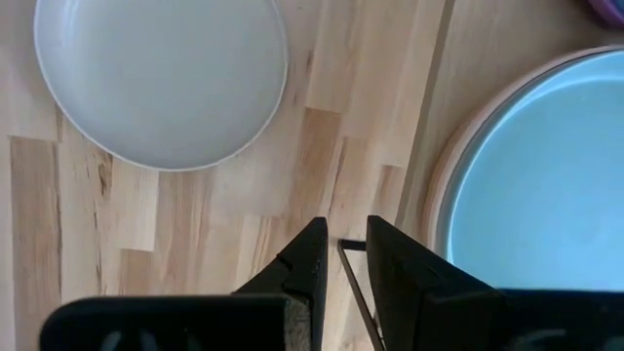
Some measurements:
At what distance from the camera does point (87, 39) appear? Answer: 26.8 centimetres
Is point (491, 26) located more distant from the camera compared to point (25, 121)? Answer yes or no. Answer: No
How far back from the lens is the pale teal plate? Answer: 17.9 centimetres
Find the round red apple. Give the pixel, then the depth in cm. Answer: The camera can't see the round red apple from here.
